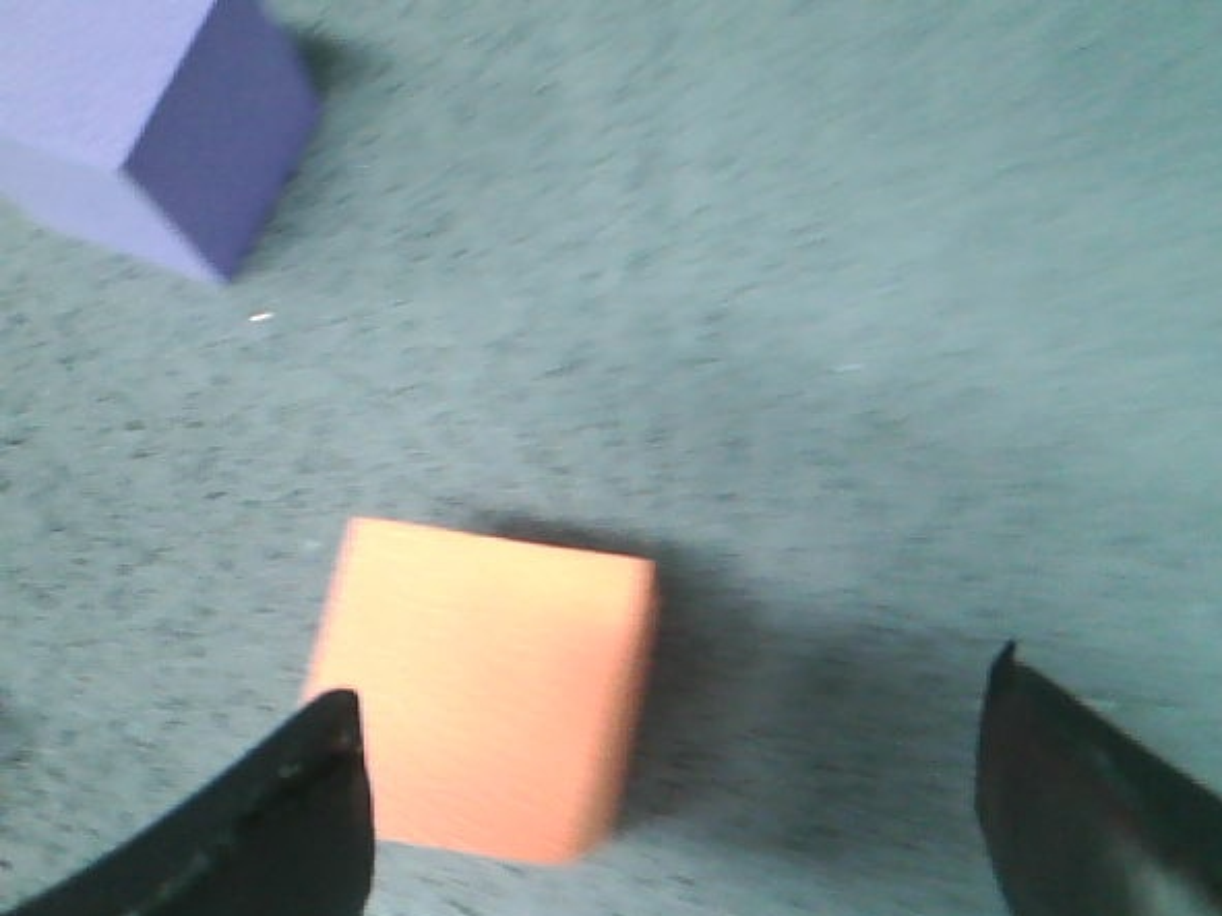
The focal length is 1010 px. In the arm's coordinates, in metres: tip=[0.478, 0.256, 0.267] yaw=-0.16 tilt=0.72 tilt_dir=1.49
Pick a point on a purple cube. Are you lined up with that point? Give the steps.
Purple cube: pixel (158, 118)
Going straight down, the gripper lands at: (711, 805)
Error right in the picture ≈ -0.117 m
Error up in the picture ≈ 0.148 m
Picture right, in the arm's axes = (cos(yaw), sin(yaw)) = (cos(-0.16), sin(-0.16)) = (0.987, -0.159)
Picture up, in the arm's axes = (-sin(yaw), cos(yaw)) = (0.159, 0.987)
Move = error right * picture right + error up * picture up = -0.117 * (0.987, -0.159) + 0.148 * (0.159, 0.987) = (-0.092, 0.165) m
New position = tip + move = (0.478, 0.256) + (-0.092, 0.165) = (0.386, 0.421) m
Length of the move = sqrt((-0.092)^2 + 0.165^2) = 0.189 m
Lined up (within 0.02 m)? 0.189 >= 0.02, so no
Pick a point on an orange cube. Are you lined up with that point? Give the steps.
Orange cube: pixel (493, 652)
Going straight down, the gripper lands at: (711, 805)
Error right in the picture ≈ -0.039 m
Error up in the picture ≈ 0.025 m
Picture right, in the arm's axes = (cos(yaw), sin(yaw)) = (cos(-0.16), sin(-0.16)) = (0.987, -0.159)
Picture up, in the arm's axes = (-sin(yaw), cos(yaw)) = (0.159, 0.987)
Move = error right * picture right + error up * picture up = -0.039 * (0.987, -0.159) + 0.025 * (0.159, 0.987) = (-0.035, 0.031) m
New position = tip + move = (0.478, 0.256) + (-0.035, 0.031) = (0.443, 0.287) m
Length of the move = sqrt((-0.035)^2 + 0.031^2) = 0.047 m
Lined up (within 0.02 m)? 0.047 >= 0.02, so no
